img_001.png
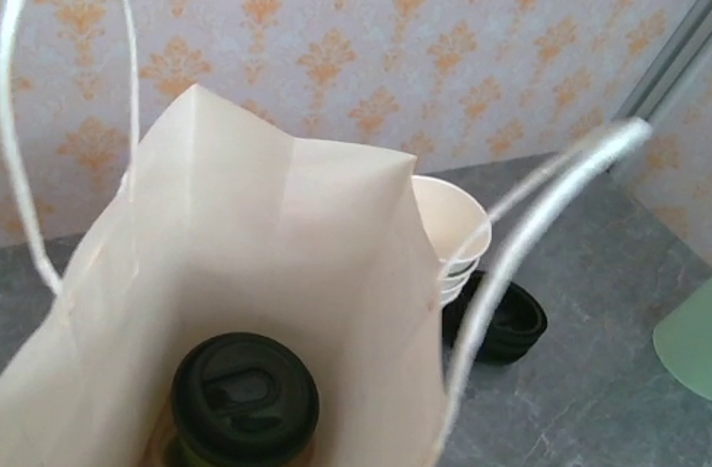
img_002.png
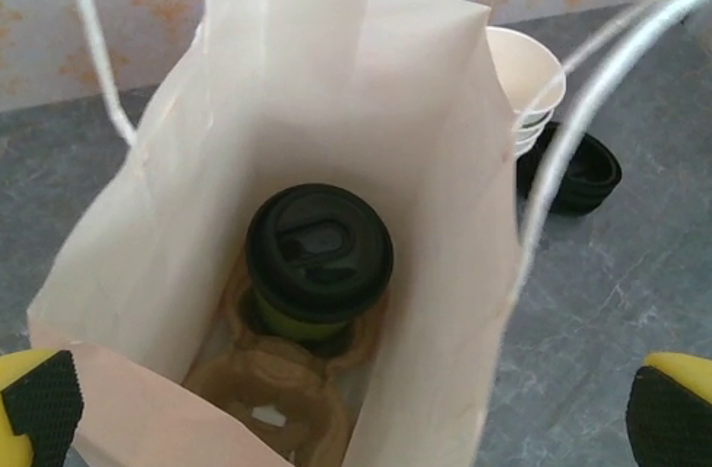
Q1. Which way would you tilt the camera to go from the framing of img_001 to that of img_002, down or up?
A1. Down.

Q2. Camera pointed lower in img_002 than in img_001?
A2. Yes.

